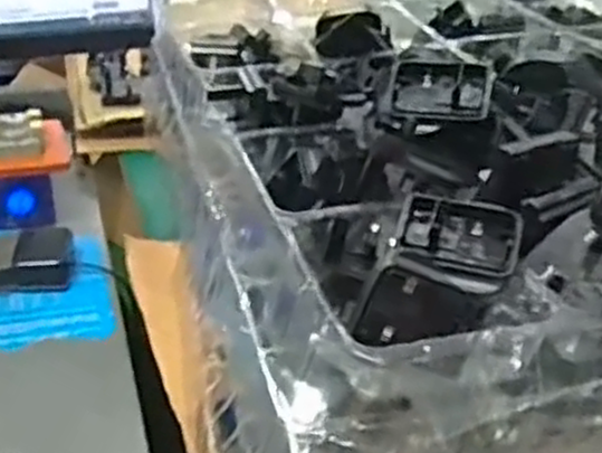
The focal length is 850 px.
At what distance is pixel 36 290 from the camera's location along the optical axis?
70.6cm

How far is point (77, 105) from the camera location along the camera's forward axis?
934mm

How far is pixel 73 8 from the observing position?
0.83 m

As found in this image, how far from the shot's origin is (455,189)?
423mm

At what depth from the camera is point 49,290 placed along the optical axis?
70.8 cm

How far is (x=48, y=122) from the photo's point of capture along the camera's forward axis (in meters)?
0.80

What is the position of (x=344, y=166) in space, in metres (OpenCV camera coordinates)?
(0.021, -0.031, 0.451)

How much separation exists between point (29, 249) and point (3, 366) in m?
0.13

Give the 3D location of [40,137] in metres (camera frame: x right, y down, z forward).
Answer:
(-0.244, -0.084, 0.775)

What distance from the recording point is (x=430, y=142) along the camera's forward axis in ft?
1.49

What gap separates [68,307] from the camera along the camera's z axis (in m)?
0.69

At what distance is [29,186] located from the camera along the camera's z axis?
0.78 metres

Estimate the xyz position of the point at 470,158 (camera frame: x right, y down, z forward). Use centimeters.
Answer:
(8.7, -3.6, 46.0)
